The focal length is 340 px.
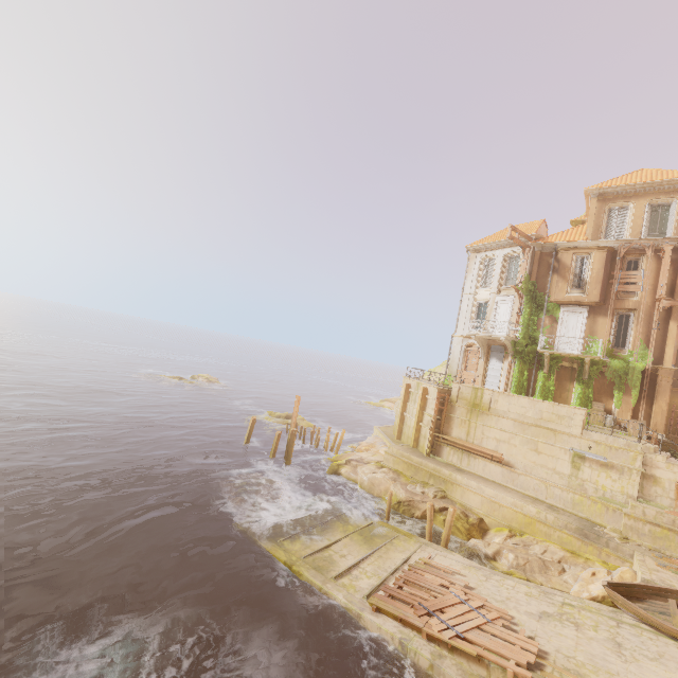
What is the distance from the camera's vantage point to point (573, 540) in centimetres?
1667

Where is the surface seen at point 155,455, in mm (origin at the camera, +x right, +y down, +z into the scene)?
(-13716, 8656, 25297)

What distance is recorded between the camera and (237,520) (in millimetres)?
17656

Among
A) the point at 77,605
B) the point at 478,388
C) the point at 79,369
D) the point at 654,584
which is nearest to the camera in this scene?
the point at 77,605

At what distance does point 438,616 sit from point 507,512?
367 inches

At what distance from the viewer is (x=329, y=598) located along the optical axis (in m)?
12.9

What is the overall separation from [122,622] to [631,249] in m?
33.5

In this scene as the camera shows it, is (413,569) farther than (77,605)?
Yes

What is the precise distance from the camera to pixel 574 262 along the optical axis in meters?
24.8

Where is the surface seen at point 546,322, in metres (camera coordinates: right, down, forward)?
(15.68, -1.24, 25.67)

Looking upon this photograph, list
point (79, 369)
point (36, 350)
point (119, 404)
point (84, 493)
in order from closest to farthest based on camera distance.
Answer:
point (84, 493) → point (119, 404) → point (79, 369) → point (36, 350)

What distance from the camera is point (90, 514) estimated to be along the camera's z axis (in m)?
16.6

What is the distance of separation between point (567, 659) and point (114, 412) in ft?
124

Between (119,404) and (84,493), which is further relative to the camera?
(119,404)

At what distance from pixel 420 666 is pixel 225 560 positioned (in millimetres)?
8870

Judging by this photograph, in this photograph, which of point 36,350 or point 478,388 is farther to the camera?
point 36,350

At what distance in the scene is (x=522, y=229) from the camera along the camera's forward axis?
28.7m

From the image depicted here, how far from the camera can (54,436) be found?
2509cm

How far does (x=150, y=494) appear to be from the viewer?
19.6 meters

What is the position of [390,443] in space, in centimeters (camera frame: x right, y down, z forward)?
(432, 877, 2848)

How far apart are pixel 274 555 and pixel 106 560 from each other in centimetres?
674

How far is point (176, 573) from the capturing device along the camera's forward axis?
45.2ft

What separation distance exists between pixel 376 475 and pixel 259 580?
11.4 meters
